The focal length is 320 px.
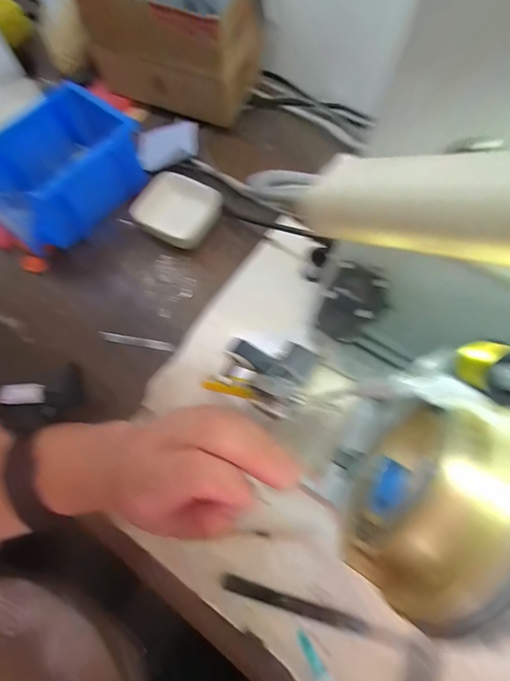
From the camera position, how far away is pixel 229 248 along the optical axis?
403mm

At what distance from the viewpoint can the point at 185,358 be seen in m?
0.34

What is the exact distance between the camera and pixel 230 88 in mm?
413

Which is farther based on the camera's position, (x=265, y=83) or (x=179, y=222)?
(x=265, y=83)

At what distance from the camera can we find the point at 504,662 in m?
0.25

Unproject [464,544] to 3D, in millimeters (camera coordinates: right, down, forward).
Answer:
(83, 81, 126)

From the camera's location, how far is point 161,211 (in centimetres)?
38.9

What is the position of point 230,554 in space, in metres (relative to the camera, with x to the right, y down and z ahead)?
(-0.022, 0.195, 0.290)

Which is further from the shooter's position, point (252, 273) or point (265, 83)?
point (265, 83)

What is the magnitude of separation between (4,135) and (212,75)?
0.811ft

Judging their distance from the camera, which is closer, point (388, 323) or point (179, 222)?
point (388, 323)

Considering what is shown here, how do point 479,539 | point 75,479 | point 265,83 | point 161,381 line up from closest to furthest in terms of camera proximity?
point 479,539, point 75,479, point 161,381, point 265,83

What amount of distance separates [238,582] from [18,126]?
20.81 inches

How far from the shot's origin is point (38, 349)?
13.99 inches

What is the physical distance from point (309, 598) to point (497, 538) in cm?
22.6

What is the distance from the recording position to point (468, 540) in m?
0.12

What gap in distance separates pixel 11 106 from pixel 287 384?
1.779ft

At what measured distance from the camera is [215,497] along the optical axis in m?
0.16

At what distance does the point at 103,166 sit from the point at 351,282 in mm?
308

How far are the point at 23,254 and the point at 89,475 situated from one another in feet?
0.96

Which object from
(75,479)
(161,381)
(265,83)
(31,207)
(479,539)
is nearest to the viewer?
(479,539)

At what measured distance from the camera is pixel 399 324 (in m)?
0.29

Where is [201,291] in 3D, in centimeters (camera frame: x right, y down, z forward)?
(-6.5, -6.0, 38.4)
